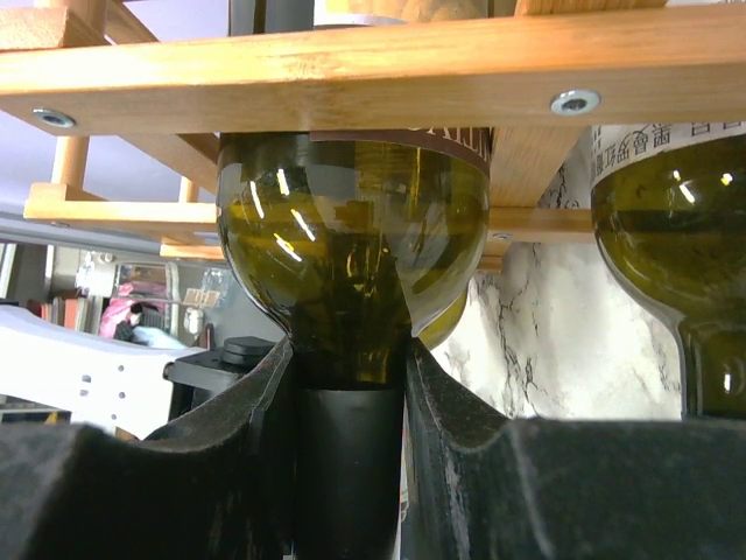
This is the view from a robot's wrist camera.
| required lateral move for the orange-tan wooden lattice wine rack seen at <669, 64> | right |
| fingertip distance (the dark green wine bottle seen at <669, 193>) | 0.095 metres |
